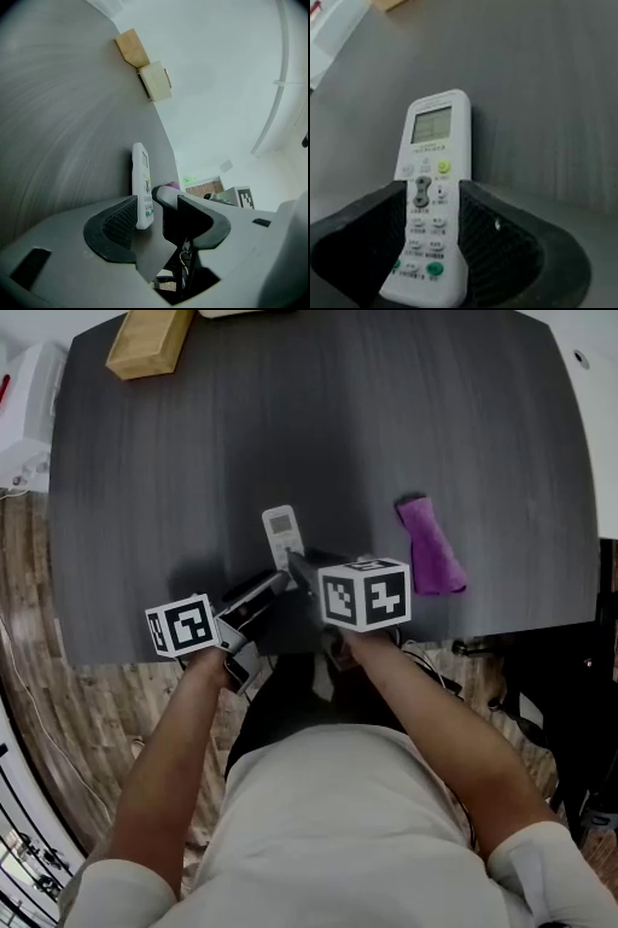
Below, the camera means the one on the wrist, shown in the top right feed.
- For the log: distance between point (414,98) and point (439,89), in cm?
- 3.3 cm
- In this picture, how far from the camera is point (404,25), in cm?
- 32.4 cm
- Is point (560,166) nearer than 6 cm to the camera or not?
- No
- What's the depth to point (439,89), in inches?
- 7.9 in
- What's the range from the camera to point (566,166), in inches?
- 4.7 in
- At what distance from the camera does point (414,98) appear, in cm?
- 21.8 cm
